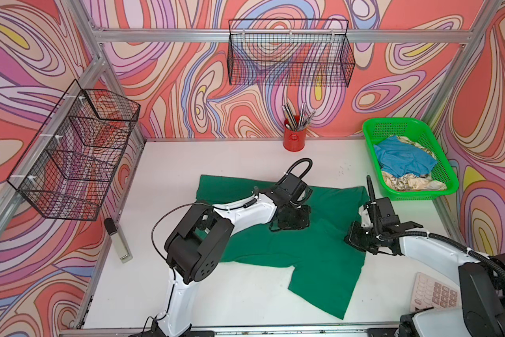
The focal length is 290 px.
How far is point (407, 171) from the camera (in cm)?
108.2
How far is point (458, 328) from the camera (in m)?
0.519
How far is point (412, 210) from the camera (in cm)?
102.7
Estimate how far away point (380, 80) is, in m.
1.078
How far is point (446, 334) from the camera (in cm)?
55.9
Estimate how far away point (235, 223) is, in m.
0.576
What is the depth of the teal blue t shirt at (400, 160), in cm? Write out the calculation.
Real size: about 22.3 cm
Edges: (373, 145), (426, 174)
Size in pixels = sqrt((426 - 373)^2 + (174 - 145)^2) = 60 px
Depth = focal length * real size / size in pixels = 290 * 22.3 / 60 = 107.8 cm
